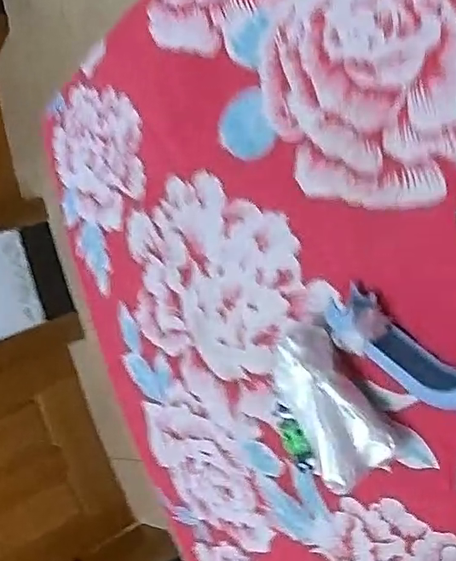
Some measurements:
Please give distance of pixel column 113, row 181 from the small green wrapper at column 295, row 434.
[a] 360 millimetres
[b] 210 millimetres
b
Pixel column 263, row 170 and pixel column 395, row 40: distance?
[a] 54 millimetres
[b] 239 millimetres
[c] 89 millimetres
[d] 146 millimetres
c
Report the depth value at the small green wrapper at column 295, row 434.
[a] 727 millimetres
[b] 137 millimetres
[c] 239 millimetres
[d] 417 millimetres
c
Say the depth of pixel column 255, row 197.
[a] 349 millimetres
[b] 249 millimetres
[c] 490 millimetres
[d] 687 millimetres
b
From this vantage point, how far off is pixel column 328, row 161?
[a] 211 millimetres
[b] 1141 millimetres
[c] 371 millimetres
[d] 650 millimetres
a
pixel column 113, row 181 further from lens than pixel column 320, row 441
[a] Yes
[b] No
a
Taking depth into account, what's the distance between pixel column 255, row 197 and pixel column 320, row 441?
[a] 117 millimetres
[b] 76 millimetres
a
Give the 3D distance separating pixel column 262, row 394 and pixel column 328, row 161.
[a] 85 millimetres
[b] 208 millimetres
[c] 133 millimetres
c
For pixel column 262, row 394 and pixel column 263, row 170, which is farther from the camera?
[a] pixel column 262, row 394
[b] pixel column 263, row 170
a
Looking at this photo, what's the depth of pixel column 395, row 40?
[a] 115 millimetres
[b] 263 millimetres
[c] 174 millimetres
c
